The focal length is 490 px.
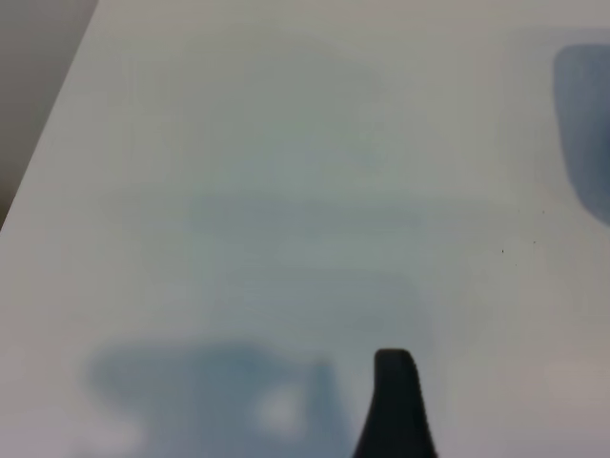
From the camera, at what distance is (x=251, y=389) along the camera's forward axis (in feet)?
0.860

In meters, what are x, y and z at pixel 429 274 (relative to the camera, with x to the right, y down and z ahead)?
(0.072, 0.035, 0.299)

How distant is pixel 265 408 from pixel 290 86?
236 mm

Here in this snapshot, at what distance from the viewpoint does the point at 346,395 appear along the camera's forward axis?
0.857ft

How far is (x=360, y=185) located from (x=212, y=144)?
0.110 m

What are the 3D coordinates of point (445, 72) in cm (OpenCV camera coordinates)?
(10.7, -11.5, 39.3)

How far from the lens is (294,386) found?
0.263 meters

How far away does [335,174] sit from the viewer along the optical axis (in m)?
0.338

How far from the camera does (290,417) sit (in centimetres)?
25.6

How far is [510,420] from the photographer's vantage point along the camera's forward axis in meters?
0.257

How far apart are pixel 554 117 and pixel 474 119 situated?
60mm

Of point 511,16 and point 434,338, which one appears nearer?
point 434,338

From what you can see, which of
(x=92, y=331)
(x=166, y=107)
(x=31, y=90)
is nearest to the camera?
(x=92, y=331)

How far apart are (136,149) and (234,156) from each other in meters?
0.070

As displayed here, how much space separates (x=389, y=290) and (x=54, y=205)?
8.73 inches

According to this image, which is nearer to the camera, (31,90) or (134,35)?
(134,35)

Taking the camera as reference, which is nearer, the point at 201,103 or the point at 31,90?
the point at 201,103

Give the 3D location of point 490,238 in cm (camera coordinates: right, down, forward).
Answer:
(11.4, 1.4, 31.3)

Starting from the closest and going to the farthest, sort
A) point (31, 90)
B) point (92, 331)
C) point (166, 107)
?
point (92, 331) → point (166, 107) → point (31, 90)

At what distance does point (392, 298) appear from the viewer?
29.0 centimetres

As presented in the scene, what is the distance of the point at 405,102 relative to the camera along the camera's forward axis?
0.375 metres

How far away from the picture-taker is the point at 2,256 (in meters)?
0.304

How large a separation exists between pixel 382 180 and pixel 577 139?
149 mm
